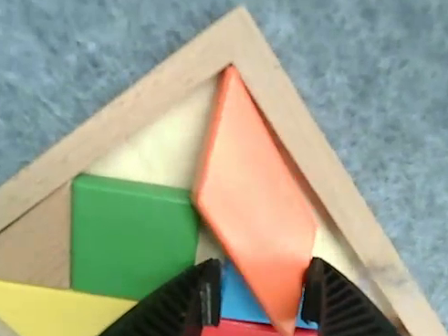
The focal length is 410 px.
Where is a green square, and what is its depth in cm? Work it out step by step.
Position in the image: (131, 236)
Endpoints: (70, 231), (195, 249)
Apparent size = √((195 - 70)² + (249 - 231)²) = 126 px
Actual size ≈ 3.5 cm
Depth = focal length × actual size / apparent size = 410 × 3.5 / 126 = 11.4 cm
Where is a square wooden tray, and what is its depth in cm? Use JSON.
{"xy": [324, 167], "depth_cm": 11.0}
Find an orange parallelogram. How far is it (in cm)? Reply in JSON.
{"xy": [250, 203], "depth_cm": 10.8}
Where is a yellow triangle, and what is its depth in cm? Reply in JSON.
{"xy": [45, 314], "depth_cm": 12.5}
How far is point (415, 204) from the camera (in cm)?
12.3
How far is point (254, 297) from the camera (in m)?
0.123
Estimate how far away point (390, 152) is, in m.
0.117
